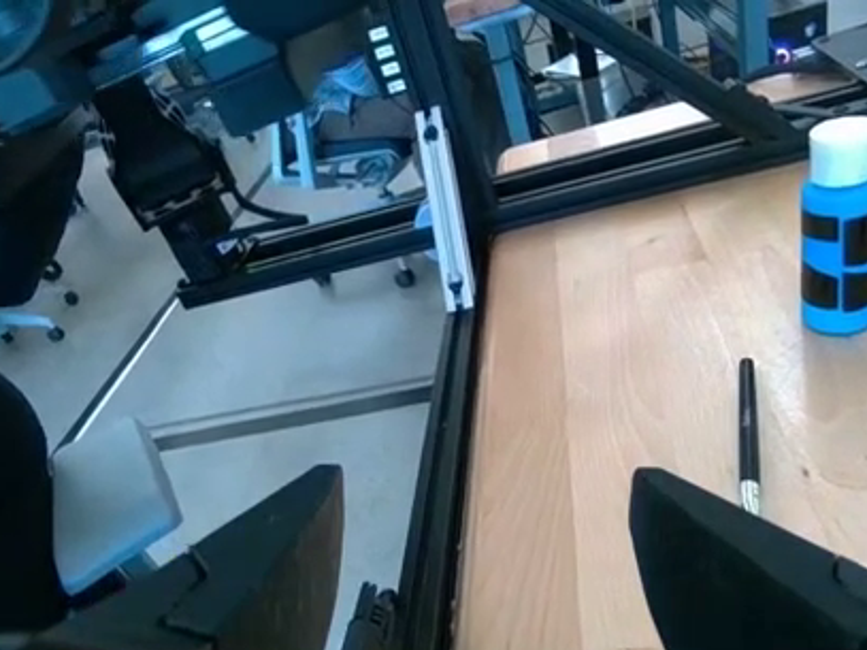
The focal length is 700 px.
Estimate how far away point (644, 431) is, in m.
0.33
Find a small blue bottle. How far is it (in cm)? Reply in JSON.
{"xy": [846, 184], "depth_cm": 29.9}
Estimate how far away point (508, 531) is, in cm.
31.1
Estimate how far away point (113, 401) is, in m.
2.36
